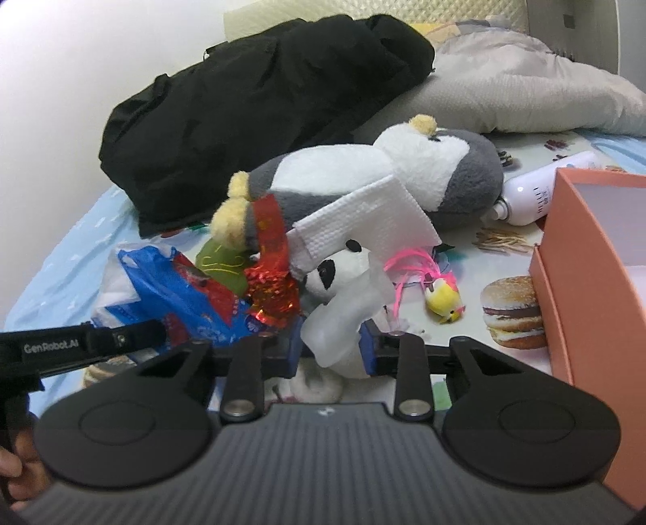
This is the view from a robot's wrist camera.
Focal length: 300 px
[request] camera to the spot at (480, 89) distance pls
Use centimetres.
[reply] About 40cm.
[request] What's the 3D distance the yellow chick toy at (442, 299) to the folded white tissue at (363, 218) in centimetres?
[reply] Roughly 10cm in a straight line.
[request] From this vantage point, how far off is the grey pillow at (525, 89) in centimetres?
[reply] Close to 39cm.
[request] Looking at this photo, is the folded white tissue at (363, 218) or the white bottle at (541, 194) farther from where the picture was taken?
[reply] The farther one is the white bottle.
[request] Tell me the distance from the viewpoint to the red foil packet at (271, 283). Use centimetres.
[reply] 21cm from the camera.
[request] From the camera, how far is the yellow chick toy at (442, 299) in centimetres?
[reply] The camera is 24cm from the yellow chick toy at (442, 299).
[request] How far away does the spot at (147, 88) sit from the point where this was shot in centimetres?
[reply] About 48cm from the camera.
